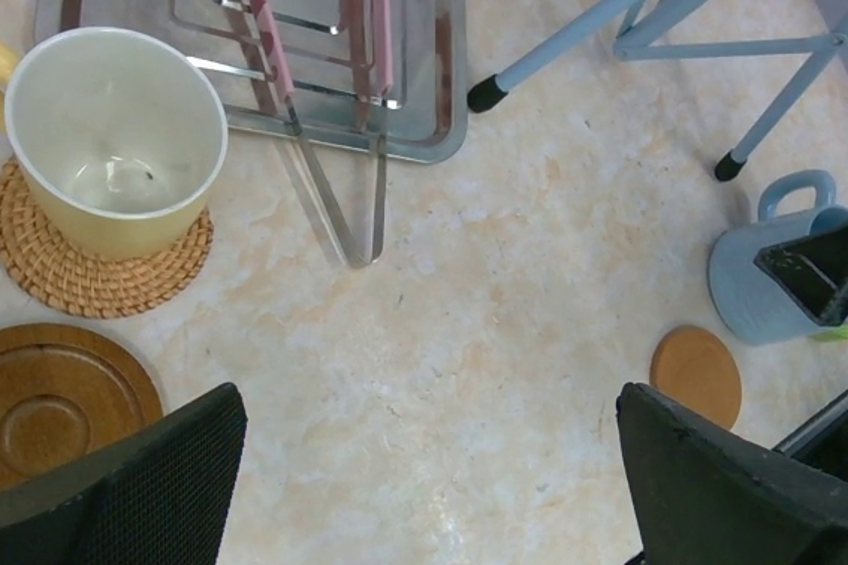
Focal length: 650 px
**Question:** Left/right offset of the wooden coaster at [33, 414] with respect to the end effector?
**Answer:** 7.6 inches left.

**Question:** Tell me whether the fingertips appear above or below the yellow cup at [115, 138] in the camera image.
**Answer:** Below.

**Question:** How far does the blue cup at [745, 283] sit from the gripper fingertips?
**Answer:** About 17.3 inches.

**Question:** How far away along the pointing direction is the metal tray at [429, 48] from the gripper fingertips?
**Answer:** About 14.1 inches.

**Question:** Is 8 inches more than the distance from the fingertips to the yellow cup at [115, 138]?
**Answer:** No.

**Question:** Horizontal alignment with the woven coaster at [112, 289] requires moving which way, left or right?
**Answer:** Left.

